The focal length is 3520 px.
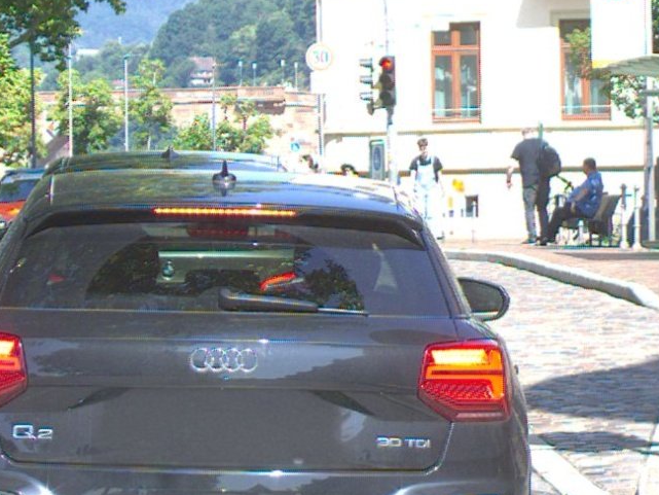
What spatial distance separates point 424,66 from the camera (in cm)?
7361

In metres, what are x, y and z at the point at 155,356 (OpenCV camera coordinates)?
(-0.47, 0.30, 9.58)

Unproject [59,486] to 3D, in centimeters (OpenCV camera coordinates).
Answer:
(-73, 64, 953)

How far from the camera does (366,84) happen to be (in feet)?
241

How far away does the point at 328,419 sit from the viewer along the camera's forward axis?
9658mm

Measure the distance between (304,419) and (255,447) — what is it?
19cm

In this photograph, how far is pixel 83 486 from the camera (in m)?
9.53

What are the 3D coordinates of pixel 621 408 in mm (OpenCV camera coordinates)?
(1713, 935, 20703)

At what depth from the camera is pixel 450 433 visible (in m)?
9.54

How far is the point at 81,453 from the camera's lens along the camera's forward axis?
31.3 ft

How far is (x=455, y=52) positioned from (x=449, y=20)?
14.0 meters

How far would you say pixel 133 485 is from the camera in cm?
946

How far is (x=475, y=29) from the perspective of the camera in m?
59.4

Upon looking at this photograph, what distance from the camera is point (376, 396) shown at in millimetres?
9503
